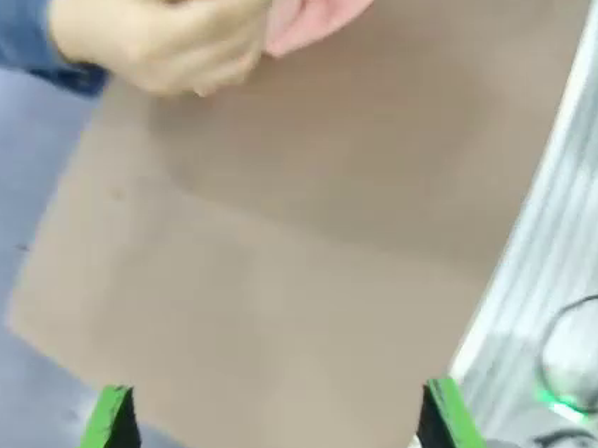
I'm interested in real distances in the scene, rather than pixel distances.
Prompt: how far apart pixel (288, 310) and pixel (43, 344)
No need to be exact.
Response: 37 cm

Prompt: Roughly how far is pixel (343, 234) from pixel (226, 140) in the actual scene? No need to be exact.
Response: 20 cm

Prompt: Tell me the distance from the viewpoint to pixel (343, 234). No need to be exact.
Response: 63 cm

